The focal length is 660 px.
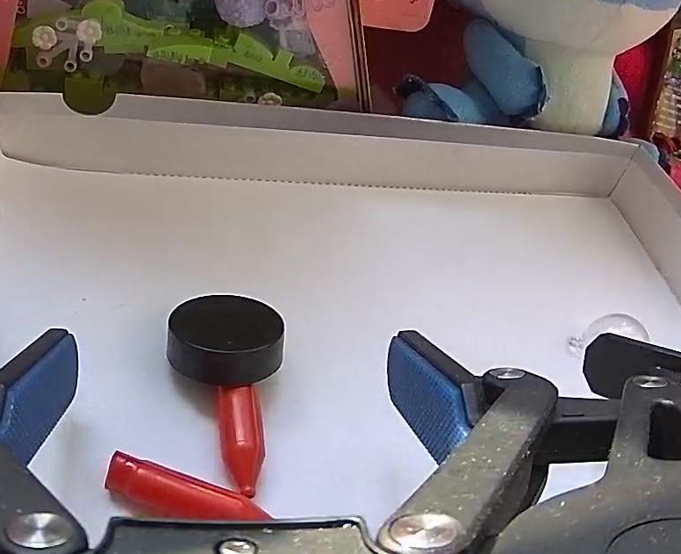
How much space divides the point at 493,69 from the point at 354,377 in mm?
157

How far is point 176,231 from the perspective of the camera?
0.736 ft

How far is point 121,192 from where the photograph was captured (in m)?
0.23

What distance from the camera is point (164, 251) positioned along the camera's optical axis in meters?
0.22

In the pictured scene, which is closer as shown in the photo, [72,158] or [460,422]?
[460,422]

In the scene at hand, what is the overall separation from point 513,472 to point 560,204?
0.24 meters

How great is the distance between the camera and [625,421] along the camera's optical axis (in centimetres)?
9.1

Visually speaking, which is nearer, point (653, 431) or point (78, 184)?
point (653, 431)

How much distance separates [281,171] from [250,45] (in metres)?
0.05

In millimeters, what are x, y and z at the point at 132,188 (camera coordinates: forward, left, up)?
(234, 77, 32)

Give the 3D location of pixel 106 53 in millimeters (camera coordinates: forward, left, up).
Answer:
(228, 88, 84)

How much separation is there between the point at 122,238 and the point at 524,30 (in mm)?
189

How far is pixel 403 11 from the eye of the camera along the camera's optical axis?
0.27m

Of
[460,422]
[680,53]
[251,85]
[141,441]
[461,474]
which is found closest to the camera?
[461,474]

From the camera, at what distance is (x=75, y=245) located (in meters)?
0.21

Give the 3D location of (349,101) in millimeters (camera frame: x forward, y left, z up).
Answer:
(260, -5, 71)

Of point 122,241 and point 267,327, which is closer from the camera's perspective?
point 267,327

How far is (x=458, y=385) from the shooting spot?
0.368ft

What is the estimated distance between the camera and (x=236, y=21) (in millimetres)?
231

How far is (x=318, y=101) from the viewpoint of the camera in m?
0.26

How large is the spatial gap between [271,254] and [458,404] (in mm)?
130

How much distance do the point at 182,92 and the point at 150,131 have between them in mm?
23

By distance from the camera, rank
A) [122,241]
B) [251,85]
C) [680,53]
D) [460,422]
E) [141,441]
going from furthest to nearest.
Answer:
[680,53]
[251,85]
[122,241]
[141,441]
[460,422]
